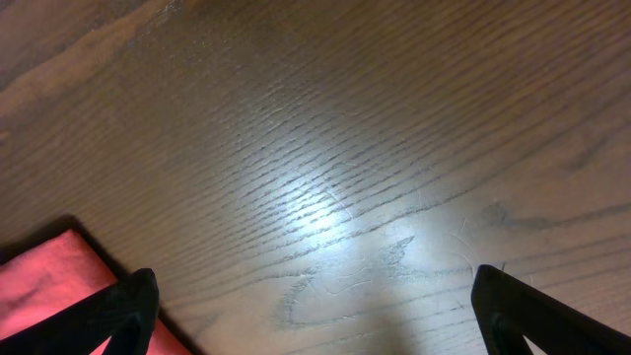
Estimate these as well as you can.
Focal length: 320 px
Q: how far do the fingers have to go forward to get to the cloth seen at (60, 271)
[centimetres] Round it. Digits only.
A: 10
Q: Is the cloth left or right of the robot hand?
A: left
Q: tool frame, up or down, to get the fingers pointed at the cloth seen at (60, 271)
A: down
